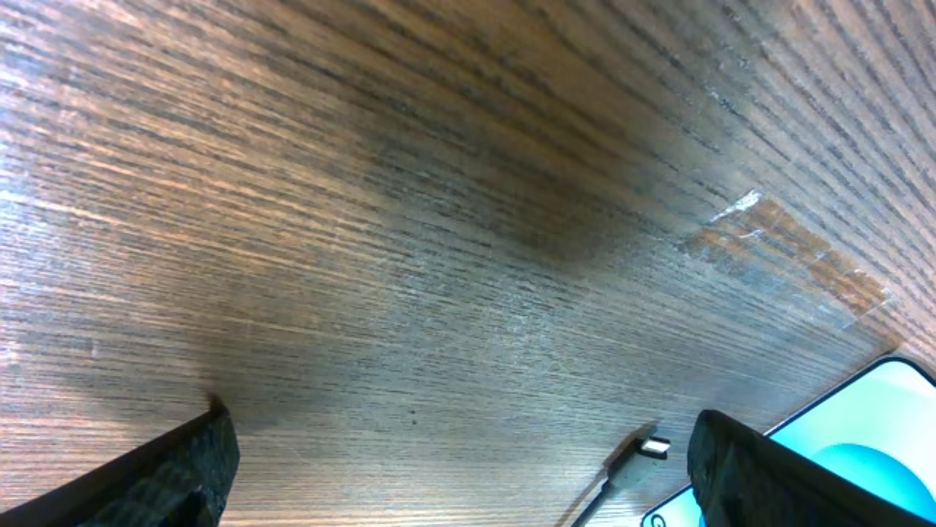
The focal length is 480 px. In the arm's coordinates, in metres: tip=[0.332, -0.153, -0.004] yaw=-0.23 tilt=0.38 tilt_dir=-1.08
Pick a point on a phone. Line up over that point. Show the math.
Phone: at (863, 431)
Spot straight below the gripper: (448, 376)
Offset right in the picture ≈ 0.151 m
Offset up in the picture ≈ -0.069 m
Picture right, in the arm's axes = (cos(yaw), sin(yaw)) = (cos(-0.23), sin(-0.23)) = (0.974, -0.228)
Picture up, in the arm's axes = (-sin(yaw), cos(yaw)) = (0.228, 0.974)
Move = offset right × picture right + offset up × picture up = 0.151 × (0.974, -0.228) + (-0.069) × (0.228, 0.974) = (0.131, -0.102) m
Target = tip + move = (0.332, -0.153) + (0.131, -0.102) = (0.463, -0.255) m
Distance to move = √(0.131² + (-0.102)²) = 0.166 m
Lined up before moving (within 0.02 m)? 0.166 ≥ 0.02, so no
